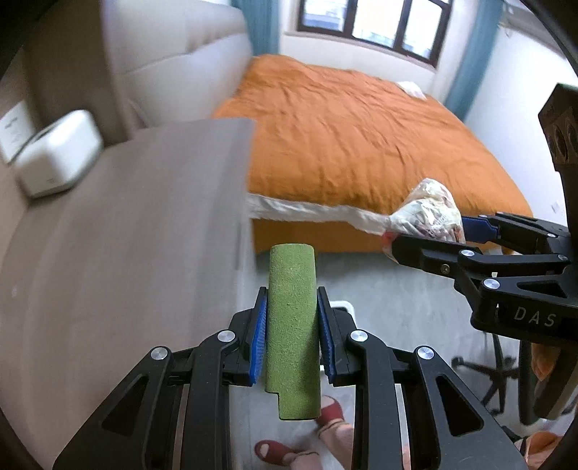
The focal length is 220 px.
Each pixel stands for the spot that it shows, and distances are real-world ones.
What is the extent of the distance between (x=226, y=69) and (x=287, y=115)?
1.244 ft

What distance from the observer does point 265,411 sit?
691mm

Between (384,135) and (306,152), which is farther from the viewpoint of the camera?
(384,135)

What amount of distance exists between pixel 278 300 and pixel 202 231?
10.8 cm

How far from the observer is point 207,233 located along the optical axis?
177mm

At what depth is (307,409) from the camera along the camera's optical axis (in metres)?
0.073

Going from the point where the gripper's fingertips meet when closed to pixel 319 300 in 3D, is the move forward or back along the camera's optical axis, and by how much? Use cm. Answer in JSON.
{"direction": "back", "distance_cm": 2.6}

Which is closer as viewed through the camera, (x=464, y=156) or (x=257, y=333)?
(x=257, y=333)

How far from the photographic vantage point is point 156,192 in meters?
0.200

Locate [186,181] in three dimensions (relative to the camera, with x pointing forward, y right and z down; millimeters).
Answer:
(211, -107, -65)

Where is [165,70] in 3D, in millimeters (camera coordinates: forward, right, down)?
(356, -303, -425)

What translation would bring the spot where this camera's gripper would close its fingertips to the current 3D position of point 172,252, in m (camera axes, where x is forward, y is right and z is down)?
(0.034, -0.095, -0.027)

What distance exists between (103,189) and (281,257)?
257 mm

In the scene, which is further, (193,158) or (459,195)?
(459,195)

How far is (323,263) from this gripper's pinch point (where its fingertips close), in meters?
0.954

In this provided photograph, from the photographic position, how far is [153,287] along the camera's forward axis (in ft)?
0.480

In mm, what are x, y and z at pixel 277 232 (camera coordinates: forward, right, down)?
(804, -38, -39)

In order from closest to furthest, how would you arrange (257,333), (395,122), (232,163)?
(257,333)
(232,163)
(395,122)

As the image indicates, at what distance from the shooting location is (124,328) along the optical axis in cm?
12.5

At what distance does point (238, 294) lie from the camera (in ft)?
0.523

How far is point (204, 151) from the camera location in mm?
241

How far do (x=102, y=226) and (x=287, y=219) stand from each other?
580mm

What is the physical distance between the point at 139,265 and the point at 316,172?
22.96 inches

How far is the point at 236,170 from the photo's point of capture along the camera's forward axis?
22.3cm

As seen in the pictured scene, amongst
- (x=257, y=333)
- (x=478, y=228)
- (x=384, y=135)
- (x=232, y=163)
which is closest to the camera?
(x=257, y=333)

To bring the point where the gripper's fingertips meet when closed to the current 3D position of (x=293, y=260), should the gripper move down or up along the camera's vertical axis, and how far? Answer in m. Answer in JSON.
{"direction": "up", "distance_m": 0.026}

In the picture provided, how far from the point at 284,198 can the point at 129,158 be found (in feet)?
1.544
